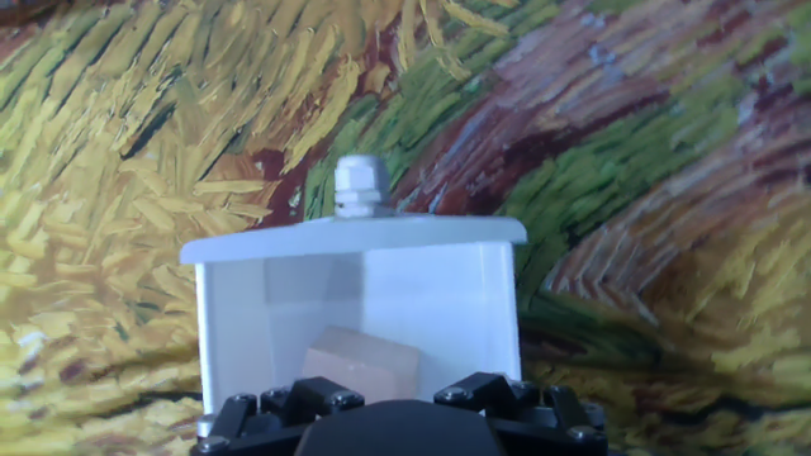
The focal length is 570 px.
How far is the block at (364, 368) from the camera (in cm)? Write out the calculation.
Physical span ≈ 6.3 cm
Edges: (306, 352), (417, 383)
Apparent span = sqrt((417 - 306)^2 + (383 - 352)^2) = 115 px
Depth = focal length * physical span / apparent span = 570 * 6.3 / 115 = 31.2 cm
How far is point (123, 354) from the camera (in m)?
0.47
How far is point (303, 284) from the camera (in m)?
0.36
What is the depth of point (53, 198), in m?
0.47
